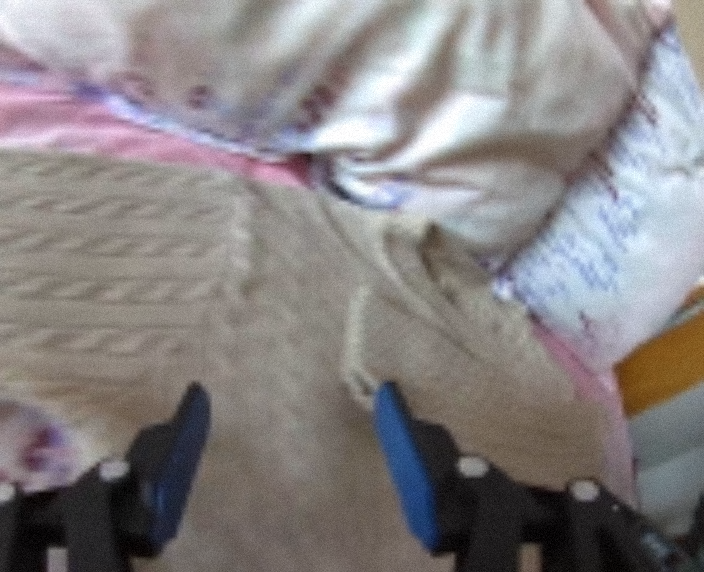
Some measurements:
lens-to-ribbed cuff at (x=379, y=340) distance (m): 0.237
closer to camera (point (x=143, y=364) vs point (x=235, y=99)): point (x=143, y=364)
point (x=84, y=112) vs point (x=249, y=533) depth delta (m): 0.053
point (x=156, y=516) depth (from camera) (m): 0.061
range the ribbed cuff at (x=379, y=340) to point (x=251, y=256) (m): 0.091
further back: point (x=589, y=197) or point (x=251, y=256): point (x=589, y=197)
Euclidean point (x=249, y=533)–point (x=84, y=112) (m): 0.241
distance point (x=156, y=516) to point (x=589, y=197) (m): 0.413
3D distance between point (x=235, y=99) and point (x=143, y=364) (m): 0.143
